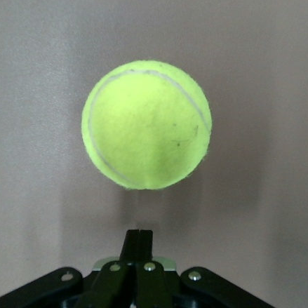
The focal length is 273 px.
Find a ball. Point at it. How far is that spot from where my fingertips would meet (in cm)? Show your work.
Where the fingertips would meet: pixel (138, 245), depth ≈ 16.4 cm
Ball: pixel (147, 124), depth ≈ 12.1 cm
Ahead = object depth - fingertip depth = 12.1 - 16.4 = -4.3 cm
Right of the fingertips ≈ 0.7 cm
Down from the fingertips ≈ -7.0 cm
Straight-line distance = √(ahead² + right² + down²) = √((-4.3)² + 0.7² + (-7.0)²) = 8.2 cm
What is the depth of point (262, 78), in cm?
17.7
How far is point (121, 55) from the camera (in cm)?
16.6
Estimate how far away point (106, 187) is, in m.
0.172
